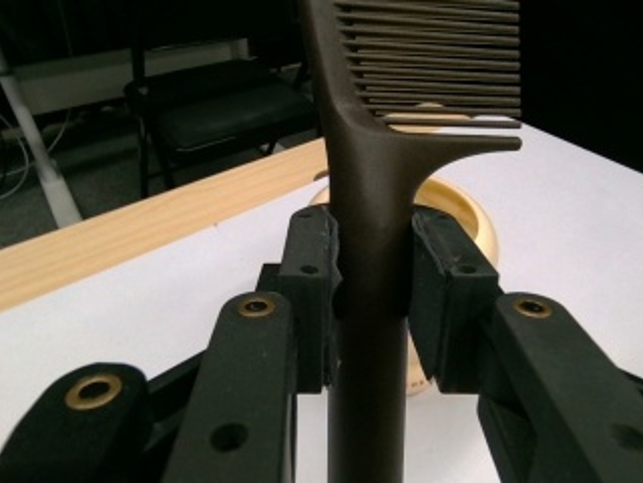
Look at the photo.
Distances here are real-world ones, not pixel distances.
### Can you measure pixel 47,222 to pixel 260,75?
0.835 meters.

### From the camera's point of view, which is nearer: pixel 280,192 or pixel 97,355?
Pixel 97,355.

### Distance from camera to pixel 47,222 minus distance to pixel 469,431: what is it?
1.175 meters.

